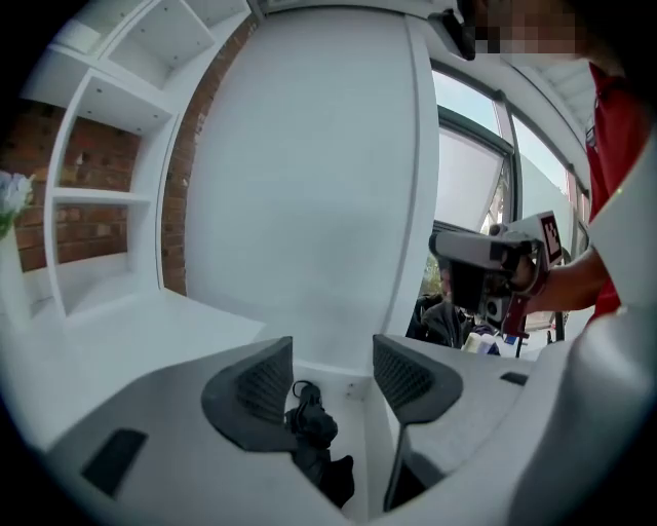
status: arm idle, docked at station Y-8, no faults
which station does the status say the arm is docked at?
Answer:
Station Y-8
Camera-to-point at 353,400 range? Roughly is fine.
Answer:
~28cm
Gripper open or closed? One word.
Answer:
Open
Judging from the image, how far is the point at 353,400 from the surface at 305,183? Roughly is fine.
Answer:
~69cm
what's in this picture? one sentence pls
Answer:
A fisheye view past two dark gripper fingers shows a crumpled black item, white shelving against brick, and a person in red holding a handheld device.
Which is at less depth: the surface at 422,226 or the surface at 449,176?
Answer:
the surface at 422,226
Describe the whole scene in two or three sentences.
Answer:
It's a bright room with white shelves over exposed brick on the left, a large plain white panel in the middle and windows on the right. Two dark gripper fingers are at the bottom, with a crumpled black item visible between them. A person in a red top stands at the right holding a handheld device, and there are pale flowers in a white vase at the far left.
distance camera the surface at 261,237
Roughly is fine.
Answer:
~60cm
